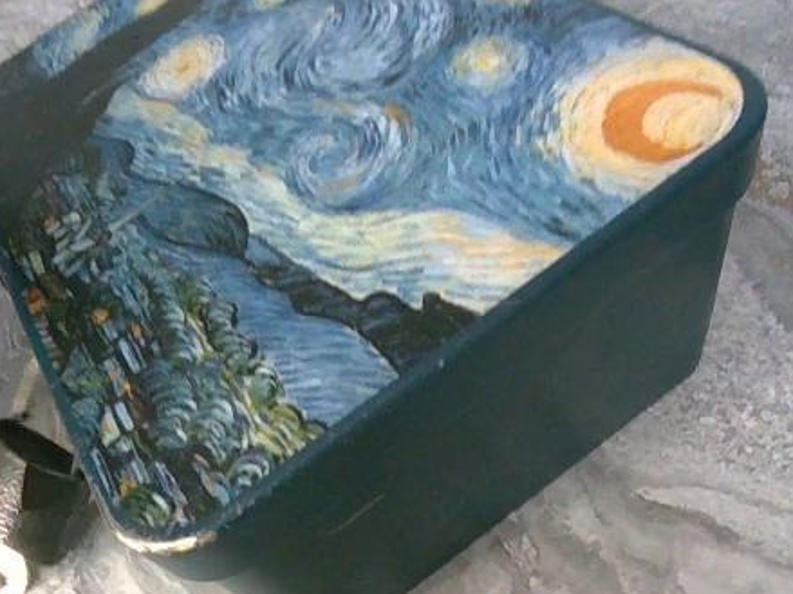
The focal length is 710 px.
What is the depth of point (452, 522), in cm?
14.7
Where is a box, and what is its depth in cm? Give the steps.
Location: (360, 213)
Edge pixels: (67, 429), (619, 15)
Apparent span = √((619 − 67)² + (429 − 15)²) = 690 px
Real span ≈ 12.7 cm
Depth = focal length × real span / apparent span = 710 × 12.7 / 690 = 13.1 cm
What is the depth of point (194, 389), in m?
0.116
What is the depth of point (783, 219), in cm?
18.5
